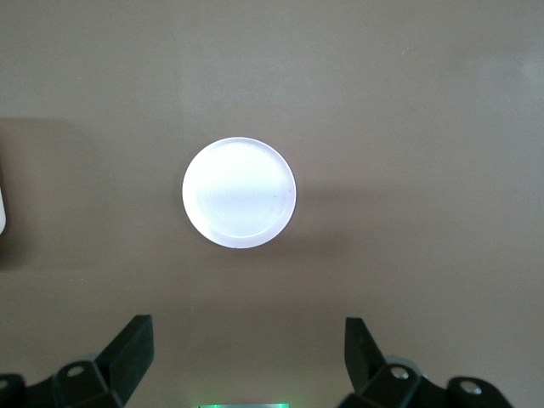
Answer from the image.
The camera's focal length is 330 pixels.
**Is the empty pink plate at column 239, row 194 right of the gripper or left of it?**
left

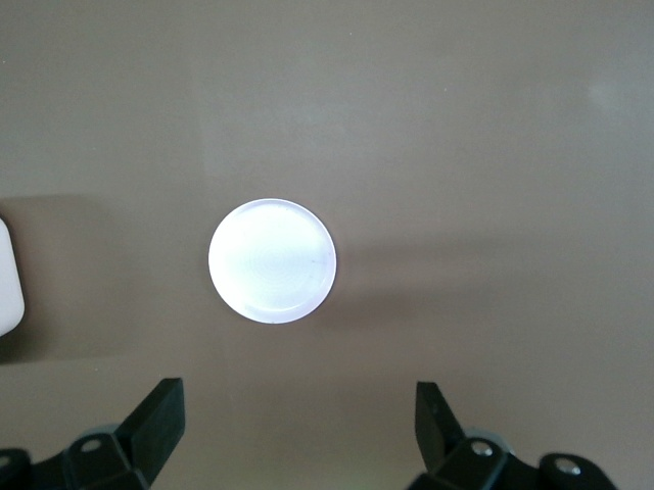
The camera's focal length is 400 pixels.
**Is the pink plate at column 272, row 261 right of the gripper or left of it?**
left

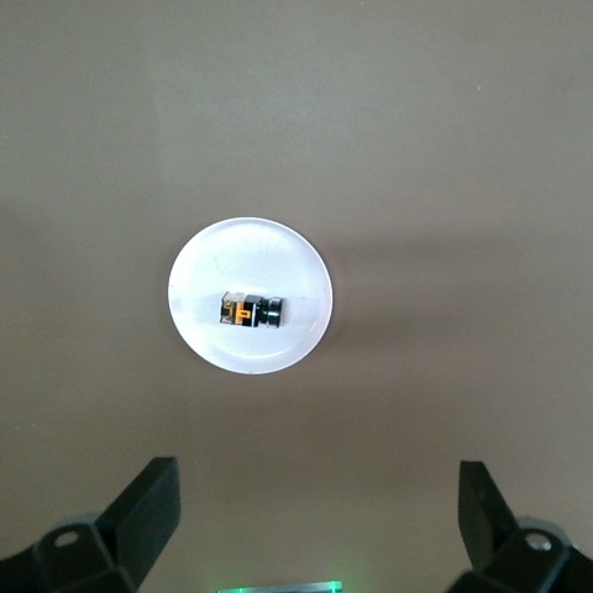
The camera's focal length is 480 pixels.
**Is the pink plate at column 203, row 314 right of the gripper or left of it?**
left

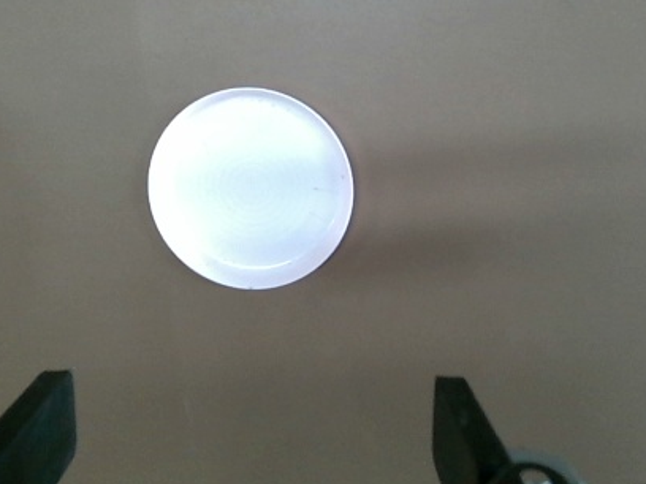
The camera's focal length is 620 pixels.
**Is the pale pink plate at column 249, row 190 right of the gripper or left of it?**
left

